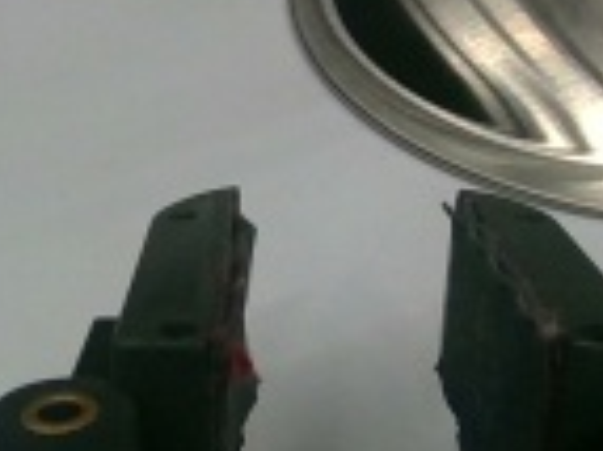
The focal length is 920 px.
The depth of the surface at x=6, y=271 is 15.1 cm.
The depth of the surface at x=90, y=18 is 19.8 cm.
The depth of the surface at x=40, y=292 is 14.8 cm.
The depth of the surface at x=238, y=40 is 18.9 cm.
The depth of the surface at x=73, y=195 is 16.2 cm.
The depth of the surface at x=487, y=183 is 15.8 cm.
